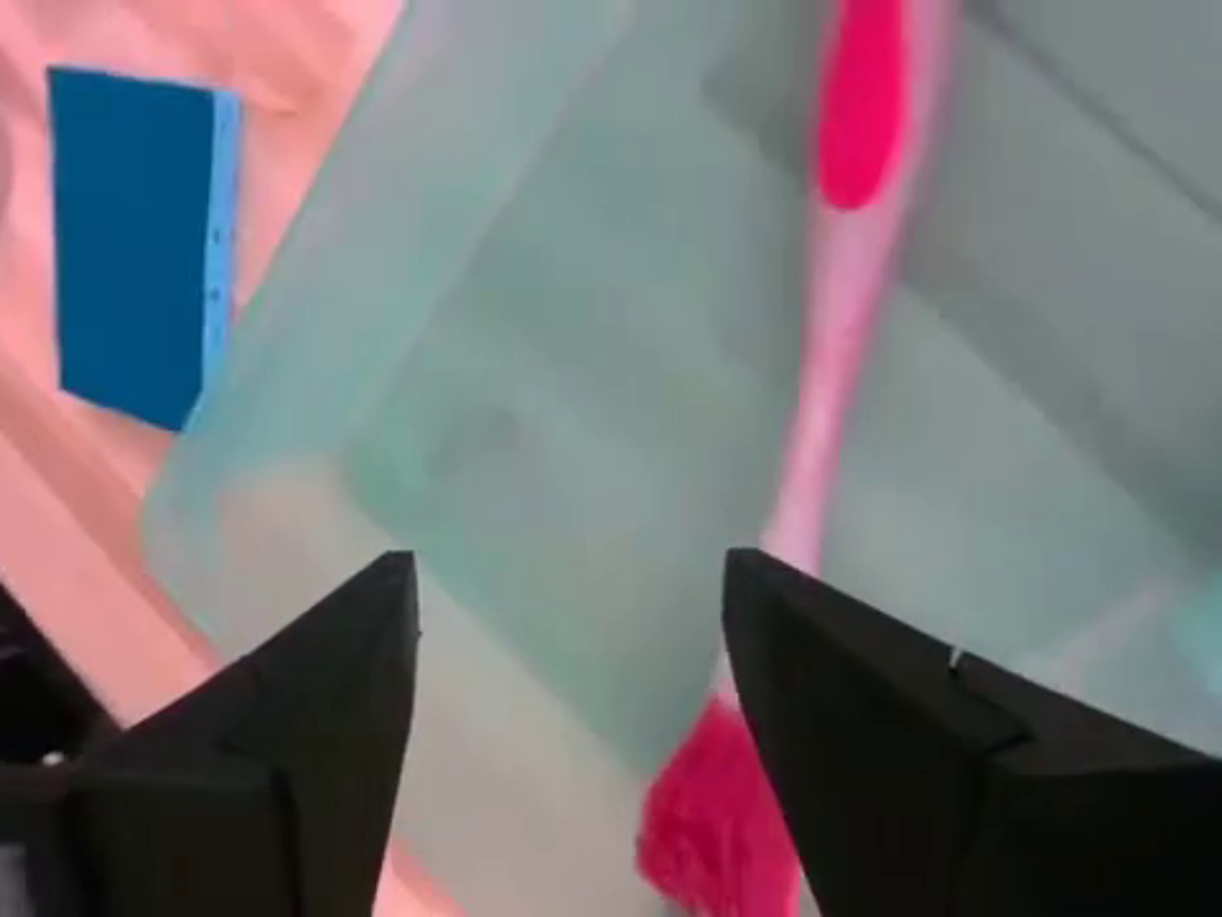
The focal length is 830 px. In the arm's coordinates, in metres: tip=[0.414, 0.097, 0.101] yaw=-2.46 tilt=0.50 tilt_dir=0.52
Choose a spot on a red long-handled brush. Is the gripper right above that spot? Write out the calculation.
Red long-handled brush: pixel (818, 383)
Spot straight below the gripper: (759, 426)
Offset right in the picture ≈ 0.012 m
Offset up in the picture ≈ 0.012 m
Picture right, in the arm's axes = (cos(yaw), sin(yaw)) = (cos(-2.46), sin(-2.46)) = (-0.777, -0.630)
Picture up, in the arm's axes = (-sin(yaw), cos(yaw)) = (0.630, -0.777)
Move = offset right × picture right + offset up × picture up = 0.012 × (-0.777, -0.630) + 0.012 × (0.630, -0.777) = (-0.002, -0.017) m
Target = tip + move = (0.414, 0.097) + (-0.002, -0.017) = (0.412, 0.080) m
Distance to move = √((-0.002)² + (-0.017)²) = 0.017 m
Lined up (within 0.02 m)? 0.017 < 0.02, so yes
